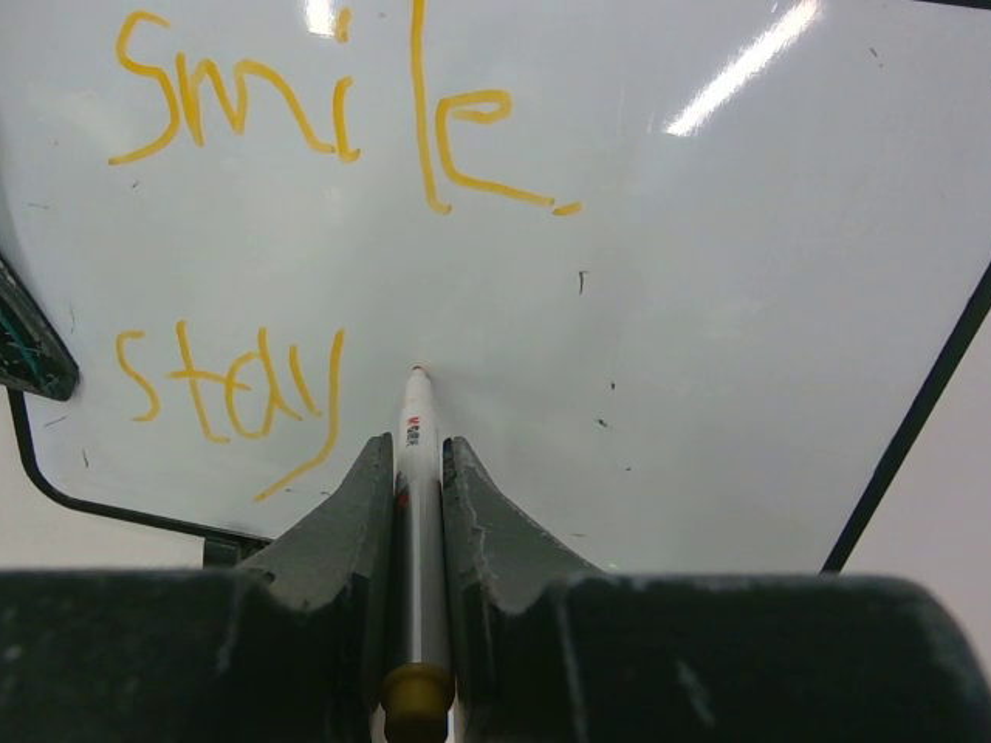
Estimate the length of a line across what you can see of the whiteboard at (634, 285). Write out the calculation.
Actual span ≈ 32.2 cm
Edge pixels: (28, 285), (976, 285)
Span in pixels = 976 - 28 = 948 px
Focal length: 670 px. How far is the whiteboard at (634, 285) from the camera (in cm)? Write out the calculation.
Depth = focal length × actual span / span in pixels = 670 × 32.2 / 948 = 22.8 cm
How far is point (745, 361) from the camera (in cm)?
22.5
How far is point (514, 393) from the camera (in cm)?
24.1
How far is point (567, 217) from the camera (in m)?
0.21
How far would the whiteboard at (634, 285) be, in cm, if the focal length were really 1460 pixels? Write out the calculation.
Depth = focal length × actual span / span in pixels = 1460 × 32.2 / 948 = 49.6 cm
